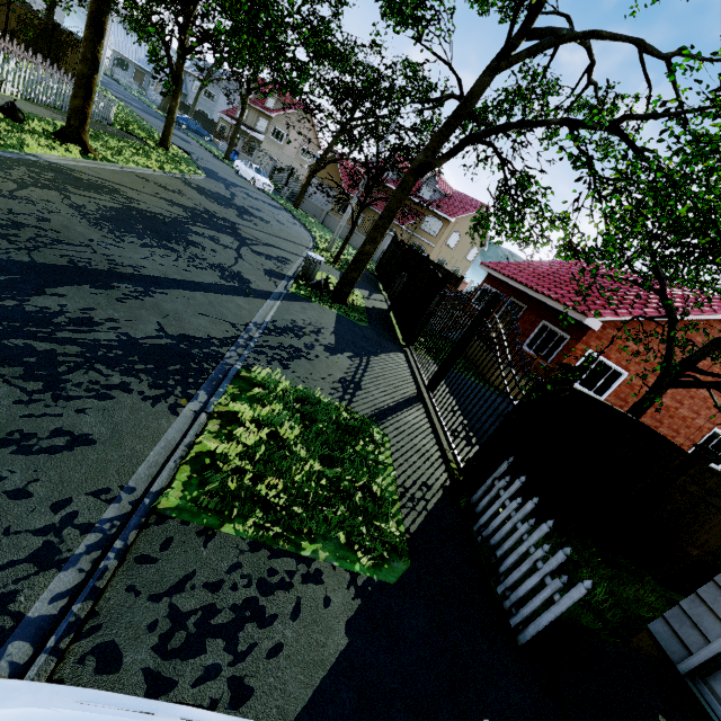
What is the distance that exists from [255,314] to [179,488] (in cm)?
513

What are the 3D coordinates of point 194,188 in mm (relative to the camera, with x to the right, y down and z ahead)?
(-7490, -7744, 16250)

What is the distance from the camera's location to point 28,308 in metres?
4.55

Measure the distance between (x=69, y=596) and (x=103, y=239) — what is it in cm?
700

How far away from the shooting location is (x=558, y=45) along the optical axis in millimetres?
10086

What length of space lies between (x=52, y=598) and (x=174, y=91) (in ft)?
83.0

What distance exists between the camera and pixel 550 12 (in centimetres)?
1200

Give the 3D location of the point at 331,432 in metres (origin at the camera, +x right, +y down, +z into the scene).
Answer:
(-0.44, 1.09, 5.50)

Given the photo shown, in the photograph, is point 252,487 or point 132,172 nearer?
point 252,487

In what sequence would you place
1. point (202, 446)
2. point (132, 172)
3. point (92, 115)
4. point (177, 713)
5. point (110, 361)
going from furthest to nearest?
point (92, 115) → point (132, 172) → point (110, 361) → point (202, 446) → point (177, 713)

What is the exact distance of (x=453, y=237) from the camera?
38.1m

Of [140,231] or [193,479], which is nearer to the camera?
[193,479]

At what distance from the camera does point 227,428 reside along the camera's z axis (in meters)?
4.61

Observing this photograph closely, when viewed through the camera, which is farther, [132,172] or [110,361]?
[132,172]

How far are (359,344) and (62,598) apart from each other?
7880 mm

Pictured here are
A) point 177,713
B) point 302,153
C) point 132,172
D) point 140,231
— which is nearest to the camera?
point 177,713

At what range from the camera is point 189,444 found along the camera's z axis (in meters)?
4.05

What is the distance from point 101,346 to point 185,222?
792cm

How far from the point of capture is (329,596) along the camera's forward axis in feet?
11.0

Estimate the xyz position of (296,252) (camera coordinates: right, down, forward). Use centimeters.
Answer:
(-287, -486, 1628)

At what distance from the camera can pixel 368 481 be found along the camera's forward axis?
16.6 feet

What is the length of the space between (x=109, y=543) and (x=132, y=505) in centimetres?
38

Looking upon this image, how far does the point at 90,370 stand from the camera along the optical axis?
4.24m
